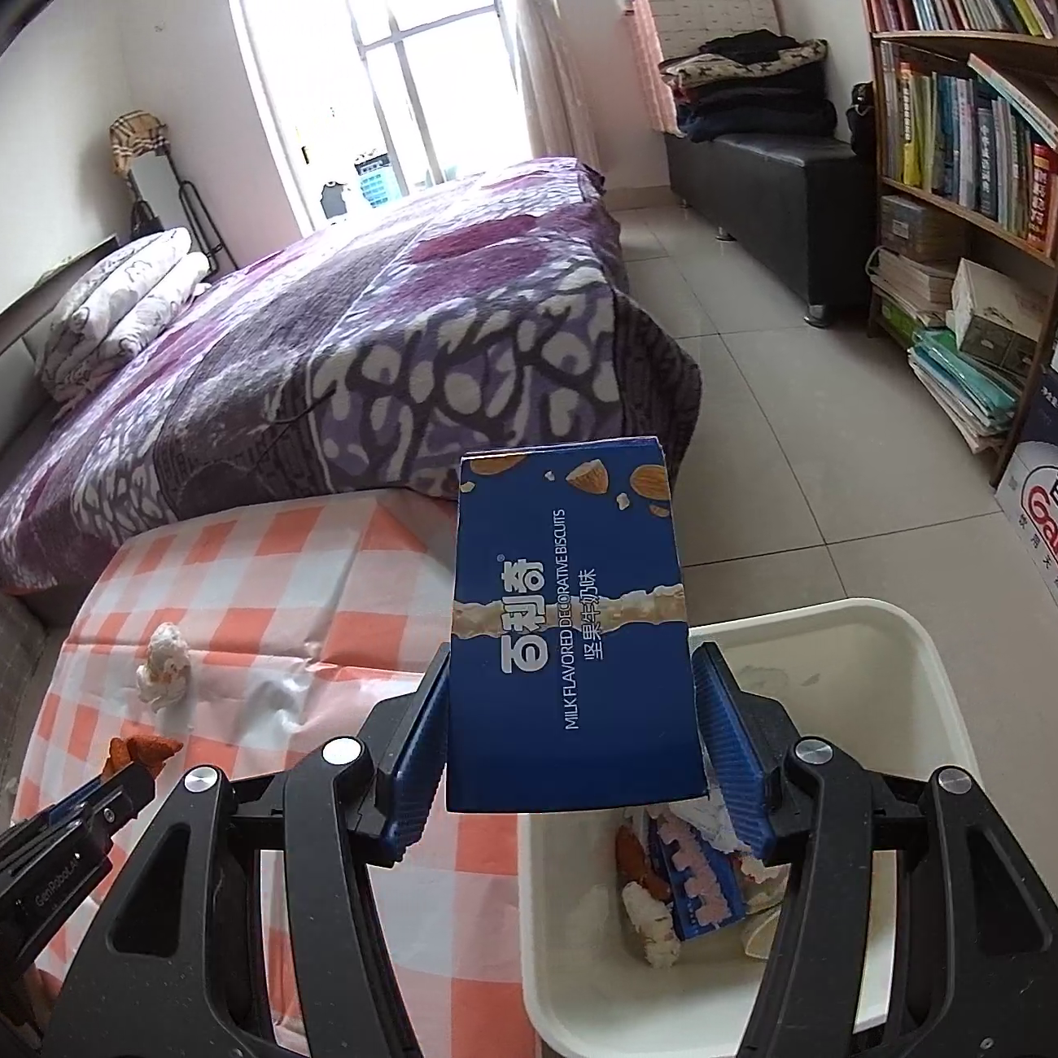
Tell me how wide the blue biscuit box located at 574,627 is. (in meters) 0.051
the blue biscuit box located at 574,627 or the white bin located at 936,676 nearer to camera blue biscuit box
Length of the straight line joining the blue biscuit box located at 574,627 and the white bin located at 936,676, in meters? 0.218
